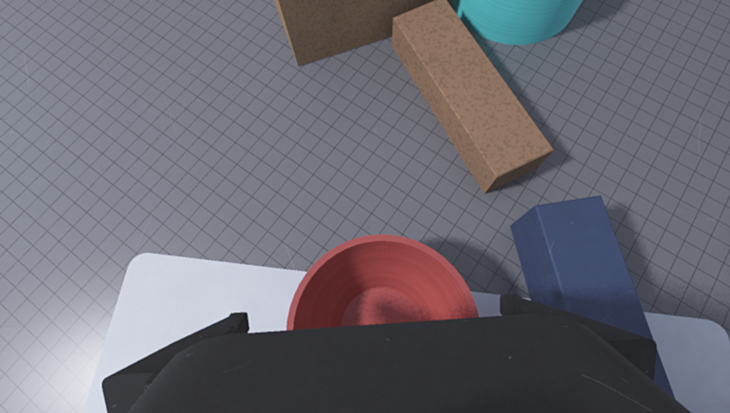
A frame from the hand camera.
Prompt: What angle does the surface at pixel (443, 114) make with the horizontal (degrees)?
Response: Approx. 90°.

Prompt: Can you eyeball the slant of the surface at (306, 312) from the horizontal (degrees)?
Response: Approx. 70°.

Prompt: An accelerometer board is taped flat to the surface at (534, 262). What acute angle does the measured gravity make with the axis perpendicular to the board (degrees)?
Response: Approx. 90°.

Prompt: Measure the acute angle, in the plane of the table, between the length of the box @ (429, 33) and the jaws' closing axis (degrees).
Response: Approx. 68°.

